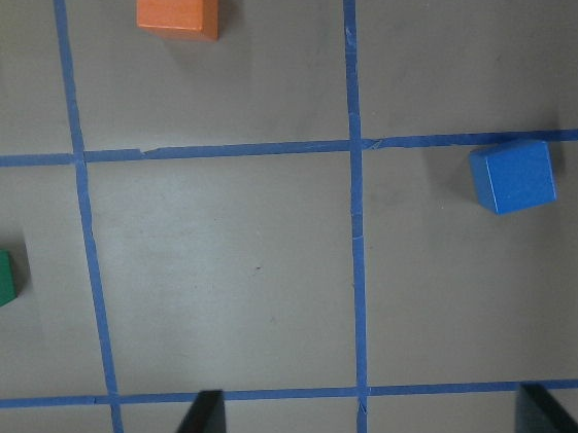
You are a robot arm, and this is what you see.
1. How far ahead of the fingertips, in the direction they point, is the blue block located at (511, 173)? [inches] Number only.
8.7
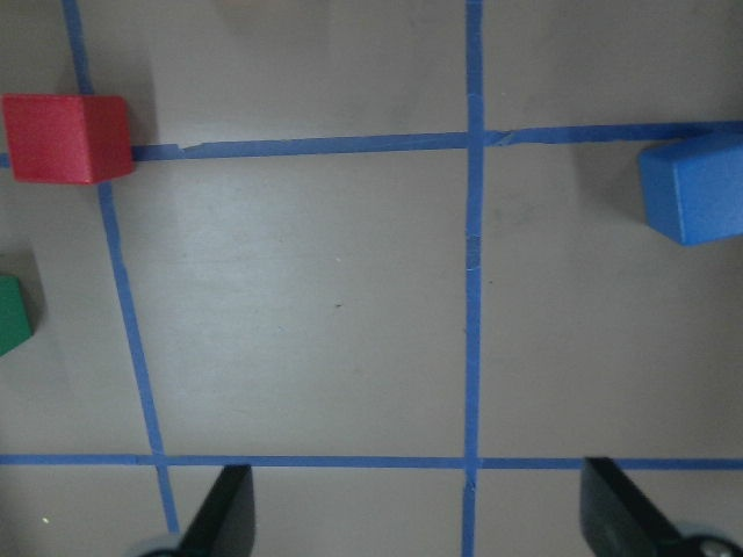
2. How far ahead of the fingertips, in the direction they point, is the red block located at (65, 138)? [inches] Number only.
6.2
